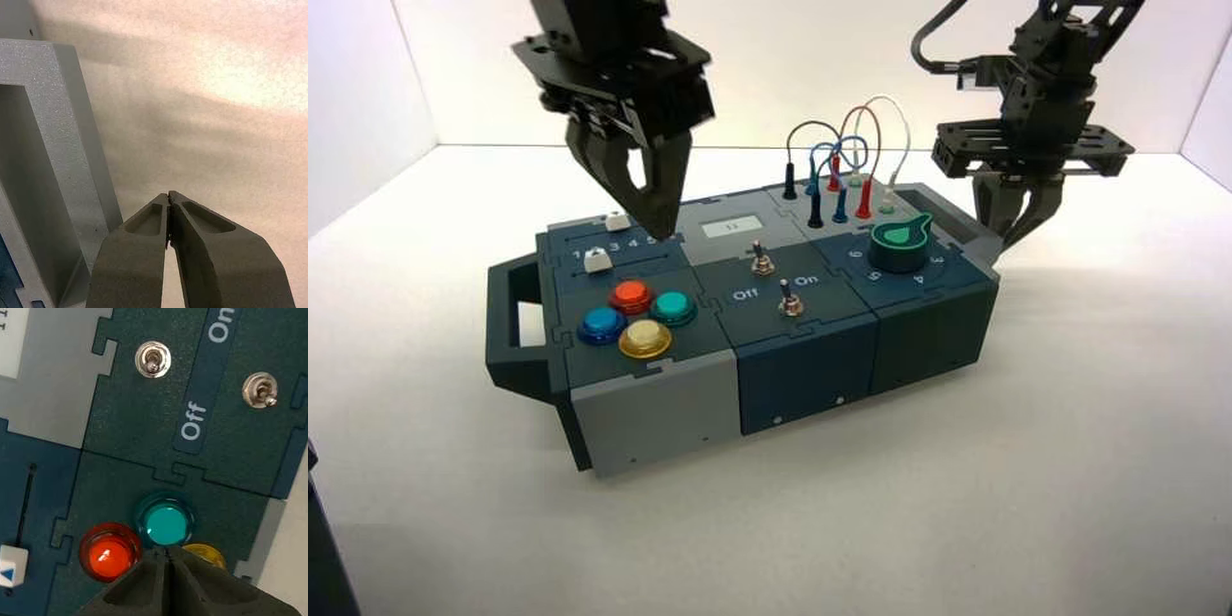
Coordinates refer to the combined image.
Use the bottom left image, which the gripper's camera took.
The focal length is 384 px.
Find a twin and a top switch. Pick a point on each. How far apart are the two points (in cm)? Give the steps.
Twin: at (261, 389), depth: about 18.7 cm
Top switch: at (154, 361), depth: about 18.3 cm
Difference in the image plane: about 5.4 cm
Depth difference = 18.7 - 18.3 = 0.4 cm
Total distance = sqrt(difference in the image plane^2 + depth difference^2) = sqrt(5.4^2 + 0.4^2) = 5.4 cm
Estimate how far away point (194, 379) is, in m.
0.185
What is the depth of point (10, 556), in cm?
19.3
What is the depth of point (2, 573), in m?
0.190
